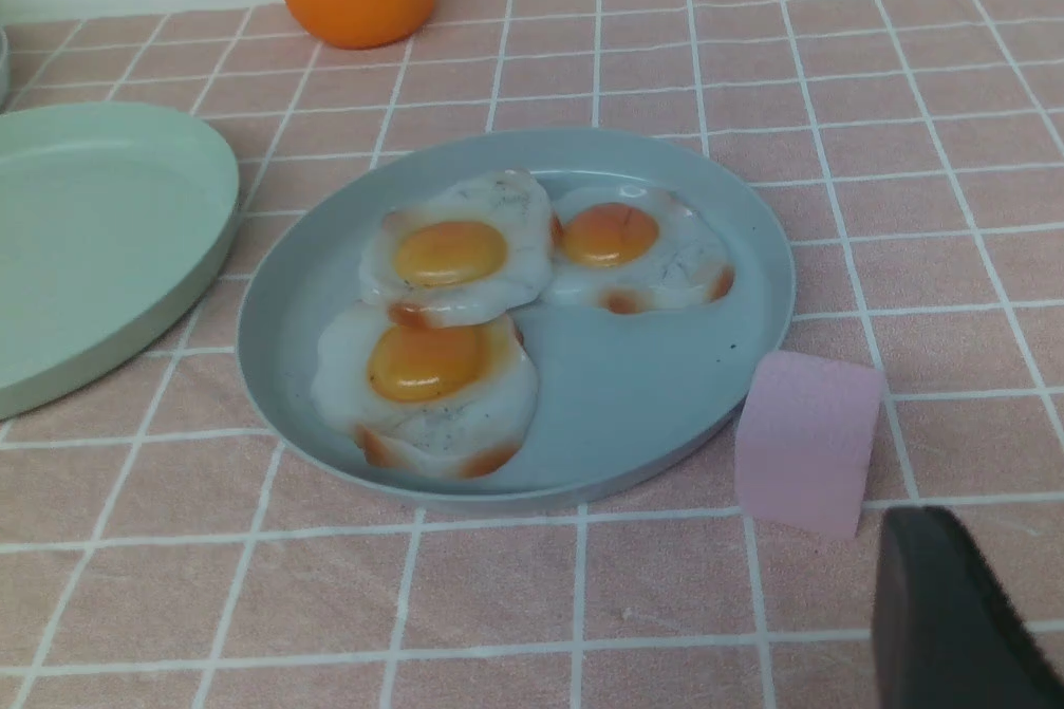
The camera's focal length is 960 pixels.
[request] Give me the direct distance from the fried egg at (425, 390) to the mint-green plate at (87, 187). Use centimetres. Digits only.
[reply] 21
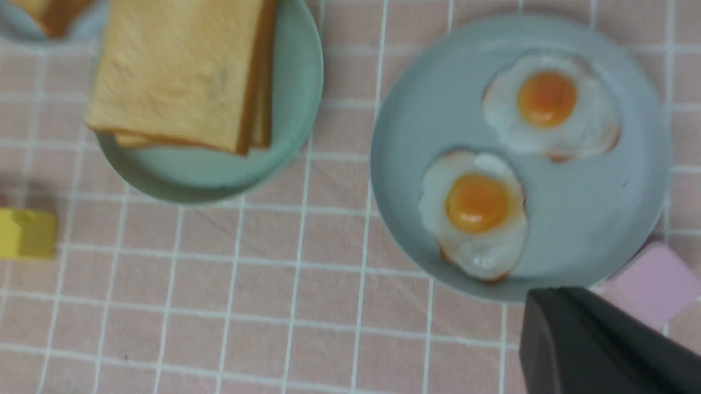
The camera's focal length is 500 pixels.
[request] Give me the direct distance from the mint-green plate at (193, 175) to the small pink block at (653, 288). Use centimetres. Digits only.
[reply] 32
